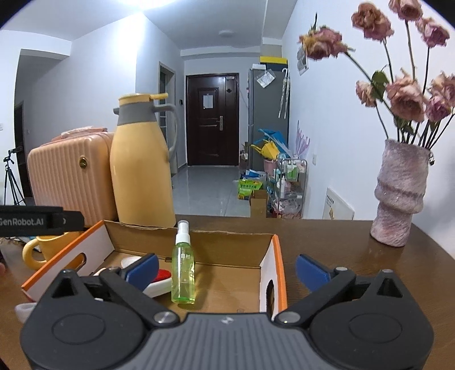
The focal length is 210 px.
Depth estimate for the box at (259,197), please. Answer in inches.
Somewhere near 84.4 in.
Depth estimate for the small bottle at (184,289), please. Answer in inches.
Somewhere near 10.3 in.
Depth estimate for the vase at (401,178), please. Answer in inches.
Somewhere near 13.0 in.
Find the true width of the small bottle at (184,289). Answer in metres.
Close to 0.031 m.
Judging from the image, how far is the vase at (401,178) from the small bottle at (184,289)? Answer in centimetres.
Approximately 46.1 cm.
